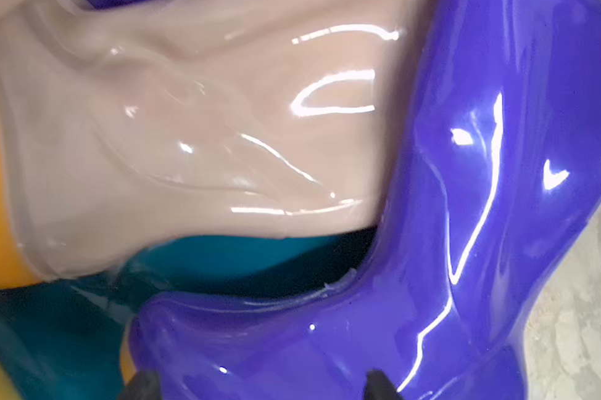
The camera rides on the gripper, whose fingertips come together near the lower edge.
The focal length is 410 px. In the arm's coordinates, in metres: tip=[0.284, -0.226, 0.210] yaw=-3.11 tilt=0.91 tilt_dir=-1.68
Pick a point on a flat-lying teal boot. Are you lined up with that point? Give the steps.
Flat-lying teal boot: pixel (50, 312)
Spot straight below the gripper: (227, 377)
Offset right in the picture ~ -0.090 m
Offset up in the picture ~ 0.029 m
Picture right, in the arm's axes = (cos(yaw), sin(yaw)) = (cos(-3.11), sin(-3.11)) = (-1.000, -0.032)
Picture up, in the arm's axes = (-sin(yaw), cos(yaw)) = (0.032, -1.000)
Move = offset right * picture right + offset up * picture up = -0.090 * (-1.000, -0.032) + 0.029 * (0.032, -1.000) = (0.091, -0.026) m
Goal = tip + move = (0.284, -0.226) + (0.091, -0.026) = (0.375, -0.252) m
Distance to move = sqrt(0.091**2 + (-0.026)**2) = 0.095 m
Lined up (within 0.02 m)? 0.095 >= 0.02, so no
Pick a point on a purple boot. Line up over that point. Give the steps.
Purple boot: pixel (491, 182)
Spot straight below the gripper: (227, 377)
Offset right in the picture ~ 0.127 m
Offset up in the picture ~ 0.081 m
Picture right, in the arm's axes = (cos(yaw), sin(yaw)) = (cos(-3.11), sin(-3.11)) = (-1.000, -0.032)
Picture up, in the arm's axes = (-sin(yaw), cos(yaw)) = (0.032, -1.000)
Move = offset right * picture right + offset up * picture up = 0.127 * (-1.000, -0.032) + 0.081 * (0.032, -1.000) = (-0.124, -0.085) m
Goal = tip + move = (0.284, -0.226) + (-0.124, -0.085) = (0.160, -0.311) m
Distance to move = sqrt((-0.124)**2 + (-0.085)**2) = 0.150 m
Lined up already (within 0.02 m)? 0.150 >= 0.02, so no
